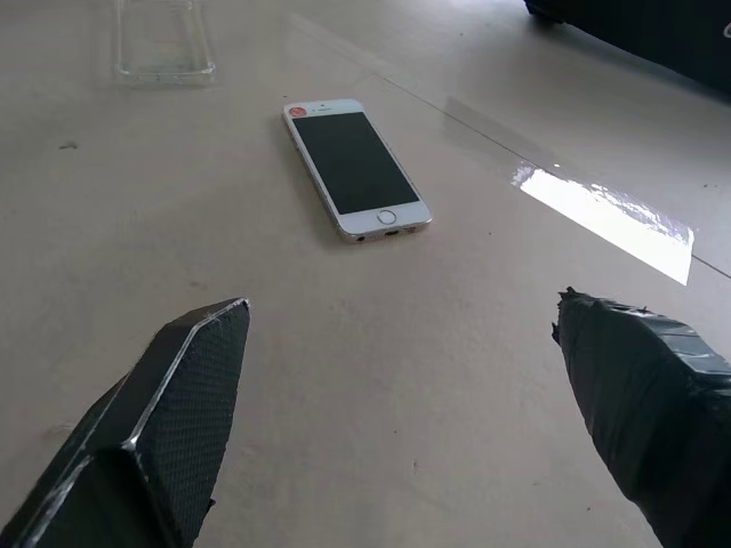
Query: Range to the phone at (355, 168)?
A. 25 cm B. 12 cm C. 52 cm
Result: A.
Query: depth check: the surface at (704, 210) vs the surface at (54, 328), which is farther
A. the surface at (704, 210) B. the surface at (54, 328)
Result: A.
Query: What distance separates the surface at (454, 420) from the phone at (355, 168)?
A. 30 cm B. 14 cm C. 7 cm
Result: B.
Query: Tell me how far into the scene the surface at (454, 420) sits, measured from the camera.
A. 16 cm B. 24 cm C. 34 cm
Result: A.
